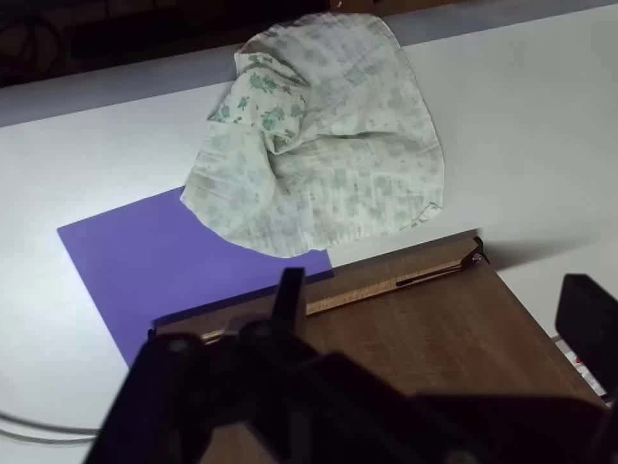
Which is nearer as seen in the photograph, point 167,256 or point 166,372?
point 166,372

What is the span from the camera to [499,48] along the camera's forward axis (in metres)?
0.535

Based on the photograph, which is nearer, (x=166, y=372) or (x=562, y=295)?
(x=166, y=372)

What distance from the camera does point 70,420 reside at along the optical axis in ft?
1.844

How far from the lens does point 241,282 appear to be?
0.554 m

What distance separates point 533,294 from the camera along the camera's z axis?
2.089 feet

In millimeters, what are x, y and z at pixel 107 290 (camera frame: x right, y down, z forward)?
(-218, 63, 532)

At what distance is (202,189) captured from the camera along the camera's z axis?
0.511 metres

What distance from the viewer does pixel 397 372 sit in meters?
0.452

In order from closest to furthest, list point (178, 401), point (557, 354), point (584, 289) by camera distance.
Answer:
point (178, 401) → point (584, 289) → point (557, 354)

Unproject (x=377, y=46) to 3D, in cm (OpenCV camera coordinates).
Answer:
(7.4, -20.0, 50.5)

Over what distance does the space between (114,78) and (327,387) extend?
1.562ft

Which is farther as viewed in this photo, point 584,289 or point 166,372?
point 584,289

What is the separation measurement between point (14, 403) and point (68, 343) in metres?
0.090

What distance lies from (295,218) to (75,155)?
23.1 cm

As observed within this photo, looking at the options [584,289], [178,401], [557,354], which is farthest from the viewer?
[557,354]

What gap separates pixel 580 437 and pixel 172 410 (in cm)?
7.4

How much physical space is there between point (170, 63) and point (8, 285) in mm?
283

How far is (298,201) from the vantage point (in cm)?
53.7

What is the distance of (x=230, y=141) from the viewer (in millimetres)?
496

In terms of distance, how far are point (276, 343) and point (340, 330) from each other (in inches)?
15.98

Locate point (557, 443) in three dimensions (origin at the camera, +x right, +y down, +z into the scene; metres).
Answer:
(0.044, 0.037, 0.080)

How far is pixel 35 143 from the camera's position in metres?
0.485
